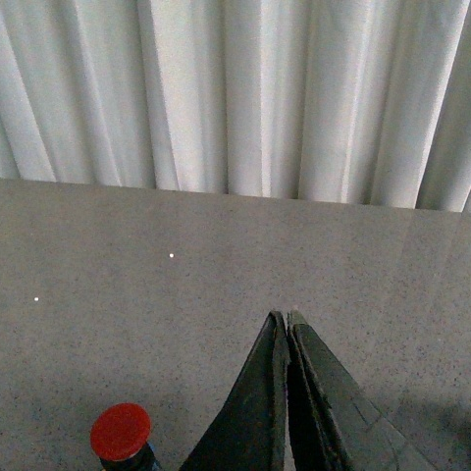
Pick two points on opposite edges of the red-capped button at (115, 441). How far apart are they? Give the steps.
Physical size ≈ 3.3 cm
Edges: (90, 446), (149, 435)
Apparent size = √((149 − 90)² + (446 − 435)²) = 60 px
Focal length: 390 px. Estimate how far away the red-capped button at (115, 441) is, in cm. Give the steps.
Distance from the camera = focal length × physical size / apparent size = 390 × 3.3 / 60 = 21.4 cm
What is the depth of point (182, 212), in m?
0.657
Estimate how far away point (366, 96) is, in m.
0.601
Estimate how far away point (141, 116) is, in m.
0.655
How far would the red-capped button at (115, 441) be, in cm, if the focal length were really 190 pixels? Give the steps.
Distance from the camera = focal length × physical size / apparent size = 190 × 3.3 / 60 = 10.4 cm
